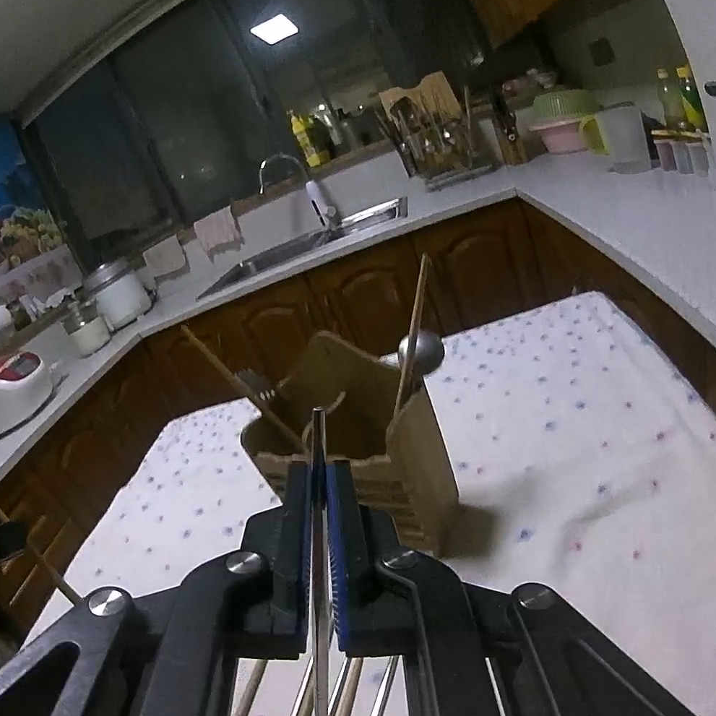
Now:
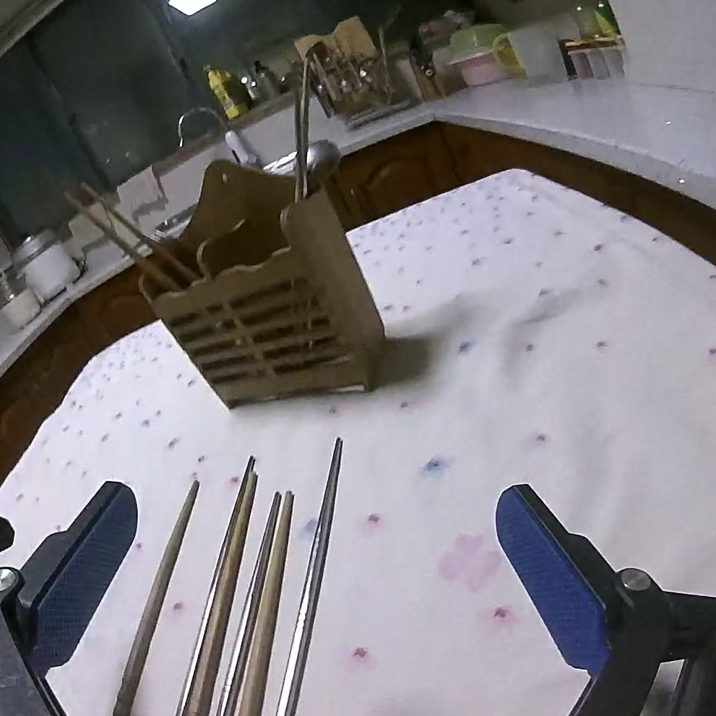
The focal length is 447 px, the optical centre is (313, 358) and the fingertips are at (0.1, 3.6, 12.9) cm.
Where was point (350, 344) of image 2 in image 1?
[427, 528]
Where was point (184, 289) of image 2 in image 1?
[285, 455]
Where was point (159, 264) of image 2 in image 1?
[261, 422]
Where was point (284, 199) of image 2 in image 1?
[385, 387]
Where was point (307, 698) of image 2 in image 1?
out of view
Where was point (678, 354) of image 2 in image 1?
[695, 573]
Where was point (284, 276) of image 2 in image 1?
[382, 478]
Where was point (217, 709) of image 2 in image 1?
out of view
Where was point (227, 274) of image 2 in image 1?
[329, 460]
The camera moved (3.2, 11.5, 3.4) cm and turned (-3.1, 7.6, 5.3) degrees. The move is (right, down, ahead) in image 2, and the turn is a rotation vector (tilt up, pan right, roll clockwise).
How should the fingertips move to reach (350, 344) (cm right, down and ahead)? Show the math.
In image 1: (427, 528)
Lens distortion: too large to triangulate
Depth ≈ 29.8 cm
Right of the camera = (x − centre x) × depth ÷ focal length = (350 − 313) × 29.8 ÷ 447 = 2.5 cm
Down from the camera = (y − centre y) × depth ÷ focal length = (344 − 358) × 29.8 ÷ 447 = -0.9 cm
Offset = (right, down, depth) − fingertips = (2.5, -0.9, 29.8) − (0.1, 3.6, 12.9) = (2.4, -4.5, 16.9) cm
Between the fingers? no
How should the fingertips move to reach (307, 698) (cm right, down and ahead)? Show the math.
In image 1: out of view, so can't triangulate
Depth ≈ 15.2 cm
Right of the camera ≈ -0.2 cm
Down from the camera ≈ 14.7 cm
Offset = (right, down, depth) − fingertips = (-0.2, 14.7, 15.2) − (0.1, 3.6, 12.9) = (-0.3, 11.1, 2.3) cm
Between the fingers? no
